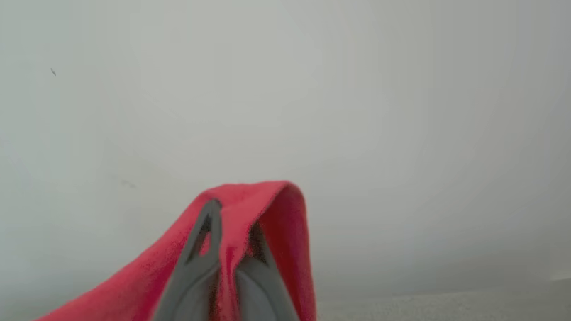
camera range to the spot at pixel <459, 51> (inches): 13.6
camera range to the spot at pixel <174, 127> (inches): 15.6
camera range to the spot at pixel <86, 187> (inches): 17.6
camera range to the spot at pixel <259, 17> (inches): 13.2
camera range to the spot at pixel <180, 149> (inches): 16.2
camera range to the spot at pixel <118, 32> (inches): 13.7
